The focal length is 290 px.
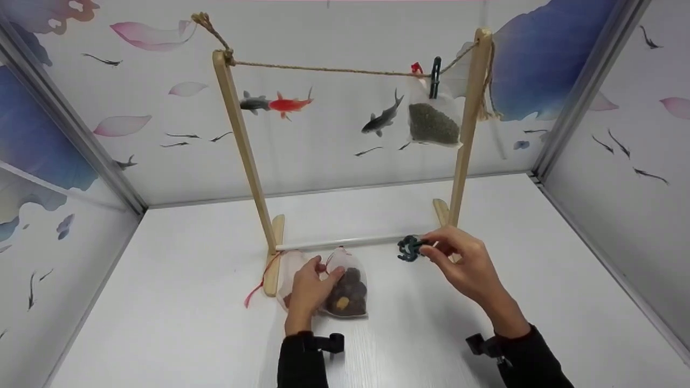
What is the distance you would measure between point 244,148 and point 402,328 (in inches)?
17.20

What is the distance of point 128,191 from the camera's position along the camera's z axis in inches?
31.84

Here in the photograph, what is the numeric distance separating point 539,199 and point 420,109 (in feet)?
1.76

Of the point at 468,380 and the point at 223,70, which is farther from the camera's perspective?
the point at 468,380

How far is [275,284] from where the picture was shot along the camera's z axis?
0.62m

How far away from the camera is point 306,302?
50.9cm

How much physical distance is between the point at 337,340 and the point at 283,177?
0.48 meters

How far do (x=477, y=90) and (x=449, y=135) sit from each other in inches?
2.86

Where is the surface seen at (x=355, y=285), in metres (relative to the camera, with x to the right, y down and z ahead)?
(0.033, 0.194, 0.601)

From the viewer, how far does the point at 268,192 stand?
2.814 ft

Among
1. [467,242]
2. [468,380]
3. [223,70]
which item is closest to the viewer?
[223,70]

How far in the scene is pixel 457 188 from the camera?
0.57 metres

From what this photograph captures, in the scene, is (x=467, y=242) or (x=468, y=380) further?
(x=468, y=380)

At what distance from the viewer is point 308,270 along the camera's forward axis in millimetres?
571

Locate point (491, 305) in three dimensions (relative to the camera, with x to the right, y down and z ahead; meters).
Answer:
(0.216, 0.160, 0.409)

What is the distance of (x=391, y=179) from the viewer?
0.84m

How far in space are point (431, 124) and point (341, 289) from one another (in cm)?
36.1

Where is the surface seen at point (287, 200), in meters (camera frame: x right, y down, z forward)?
(-0.153, 0.021, 0.831)

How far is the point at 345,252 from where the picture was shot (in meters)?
0.64

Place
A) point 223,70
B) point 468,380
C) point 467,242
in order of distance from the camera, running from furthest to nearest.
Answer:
point 468,380, point 467,242, point 223,70

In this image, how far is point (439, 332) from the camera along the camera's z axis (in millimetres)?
540

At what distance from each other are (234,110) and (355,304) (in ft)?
1.36
